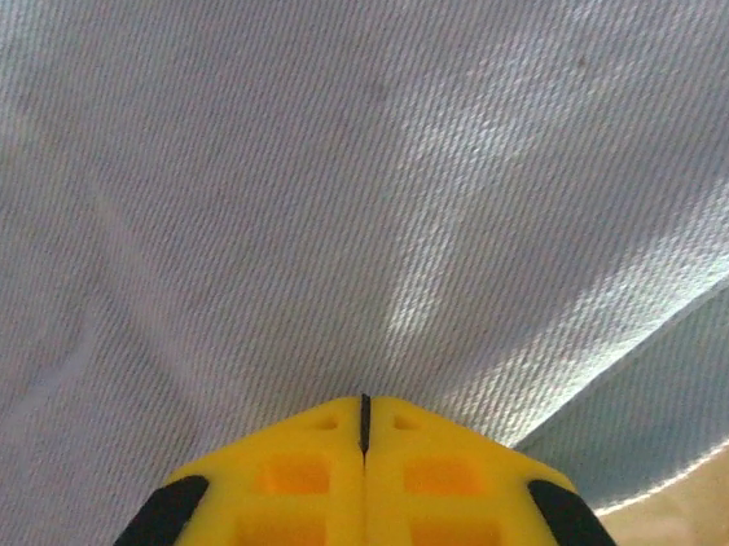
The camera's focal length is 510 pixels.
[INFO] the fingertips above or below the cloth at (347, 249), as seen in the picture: below
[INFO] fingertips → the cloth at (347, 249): 2.8 cm
